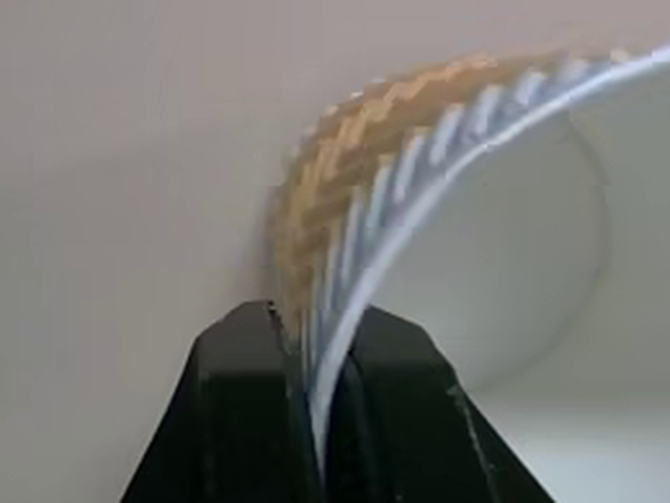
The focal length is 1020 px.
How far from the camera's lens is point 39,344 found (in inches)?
6.19

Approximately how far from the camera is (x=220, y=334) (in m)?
0.079

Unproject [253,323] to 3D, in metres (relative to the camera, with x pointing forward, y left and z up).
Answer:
(0.081, 0.007, -0.006)

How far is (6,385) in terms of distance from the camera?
0.156 metres

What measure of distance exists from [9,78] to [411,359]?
0.098m

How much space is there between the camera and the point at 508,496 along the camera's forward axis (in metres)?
0.069

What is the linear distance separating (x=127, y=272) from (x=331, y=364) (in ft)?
0.299

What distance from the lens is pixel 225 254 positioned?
16.5 centimetres

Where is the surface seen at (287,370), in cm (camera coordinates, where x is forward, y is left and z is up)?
(7.5, 0.4, -0.9)

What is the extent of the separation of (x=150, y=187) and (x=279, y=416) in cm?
9.5

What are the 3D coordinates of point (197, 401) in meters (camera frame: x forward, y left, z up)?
(0.072, 0.010, -0.011)

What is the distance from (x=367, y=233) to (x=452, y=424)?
0.016 metres

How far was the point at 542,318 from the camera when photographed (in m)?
0.151

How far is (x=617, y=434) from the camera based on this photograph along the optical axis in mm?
140

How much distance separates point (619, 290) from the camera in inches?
5.75

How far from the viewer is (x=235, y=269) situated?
16.6 cm

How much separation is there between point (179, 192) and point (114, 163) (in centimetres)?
1.1
